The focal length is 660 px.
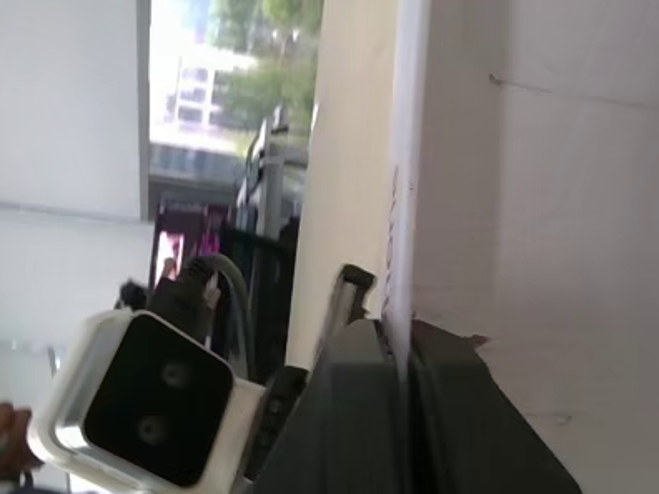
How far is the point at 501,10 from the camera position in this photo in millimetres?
121

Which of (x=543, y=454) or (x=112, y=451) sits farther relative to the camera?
(x=112, y=451)

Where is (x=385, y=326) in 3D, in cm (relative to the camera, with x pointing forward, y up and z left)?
(8.7, -1.1, -0.7)

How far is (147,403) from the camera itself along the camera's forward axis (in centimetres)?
18.3

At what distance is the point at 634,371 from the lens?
11.5 cm

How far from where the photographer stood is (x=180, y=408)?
19.0 centimetres

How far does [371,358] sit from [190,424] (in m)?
0.128

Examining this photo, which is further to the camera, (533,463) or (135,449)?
(135,449)

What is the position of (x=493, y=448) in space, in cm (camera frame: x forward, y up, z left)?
(6.6, -2.1, -1.7)

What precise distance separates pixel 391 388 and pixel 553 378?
0.165ft

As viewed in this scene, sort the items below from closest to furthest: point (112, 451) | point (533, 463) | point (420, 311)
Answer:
1. point (533, 463)
2. point (420, 311)
3. point (112, 451)

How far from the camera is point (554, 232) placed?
115 millimetres

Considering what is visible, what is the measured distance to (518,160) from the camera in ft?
0.379

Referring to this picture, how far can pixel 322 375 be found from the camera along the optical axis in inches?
3.04

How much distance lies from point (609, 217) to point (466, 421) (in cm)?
6.5

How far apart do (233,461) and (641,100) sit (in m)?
0.146

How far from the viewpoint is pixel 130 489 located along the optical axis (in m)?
0.178

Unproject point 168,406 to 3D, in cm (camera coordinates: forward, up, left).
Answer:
(18.8, -4.6, 4.6)

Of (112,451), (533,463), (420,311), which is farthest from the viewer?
(112,451)

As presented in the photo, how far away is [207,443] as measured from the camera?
193 mm
